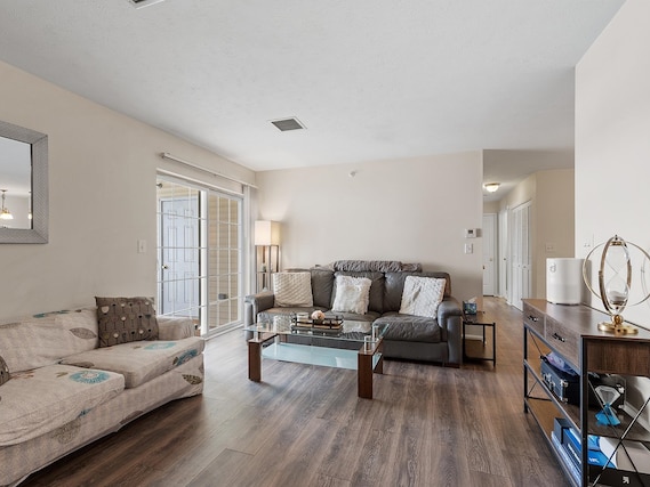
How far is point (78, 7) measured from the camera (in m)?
1.67

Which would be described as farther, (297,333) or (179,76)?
(297,333)

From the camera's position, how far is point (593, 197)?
1.94 metres

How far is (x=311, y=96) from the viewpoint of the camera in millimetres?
2632

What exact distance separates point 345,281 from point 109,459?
8.94 ft

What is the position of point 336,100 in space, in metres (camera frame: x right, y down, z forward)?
(0.10, -1.19, 2.71)

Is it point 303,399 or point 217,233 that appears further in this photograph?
point 217,233

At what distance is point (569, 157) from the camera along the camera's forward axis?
14.2 ft

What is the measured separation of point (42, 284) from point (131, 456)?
143 centimetres

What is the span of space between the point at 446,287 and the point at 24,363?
3759mm

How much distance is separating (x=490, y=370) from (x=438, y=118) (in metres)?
2.46

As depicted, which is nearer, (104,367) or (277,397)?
(104,367)

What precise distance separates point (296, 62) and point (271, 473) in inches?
95.9

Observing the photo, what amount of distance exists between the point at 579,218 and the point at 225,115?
9.57 feet

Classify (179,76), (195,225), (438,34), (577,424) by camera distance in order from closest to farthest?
1. (577,424)
2. (438,34)
3. (179,76)
4. (195,225)

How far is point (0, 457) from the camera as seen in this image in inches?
57.3

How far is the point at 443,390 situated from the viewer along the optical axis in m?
2.69

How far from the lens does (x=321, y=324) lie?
301 cm

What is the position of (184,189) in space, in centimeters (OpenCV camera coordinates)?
(-169, -65, 394)

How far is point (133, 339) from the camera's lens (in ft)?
8.46

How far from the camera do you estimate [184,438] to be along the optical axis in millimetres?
2012

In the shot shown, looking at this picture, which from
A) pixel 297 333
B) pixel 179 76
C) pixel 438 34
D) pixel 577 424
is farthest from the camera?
pixel 297 333

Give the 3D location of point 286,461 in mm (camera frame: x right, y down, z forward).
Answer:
(-213, 1201, 1798)
